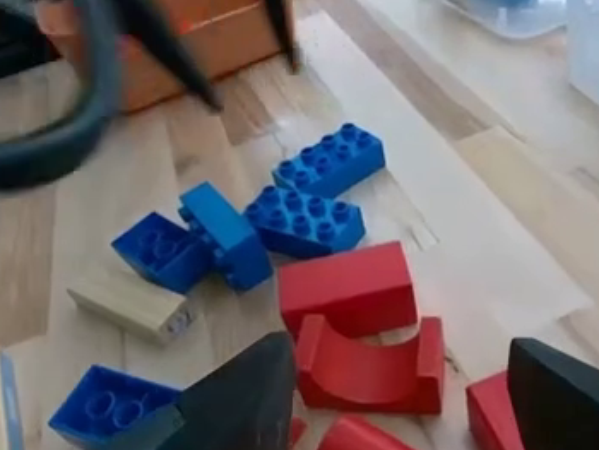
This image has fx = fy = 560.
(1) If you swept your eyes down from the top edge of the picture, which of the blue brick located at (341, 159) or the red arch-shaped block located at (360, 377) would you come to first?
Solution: The blue brick.
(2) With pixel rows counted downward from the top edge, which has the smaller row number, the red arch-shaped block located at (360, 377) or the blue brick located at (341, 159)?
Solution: The blue brick.
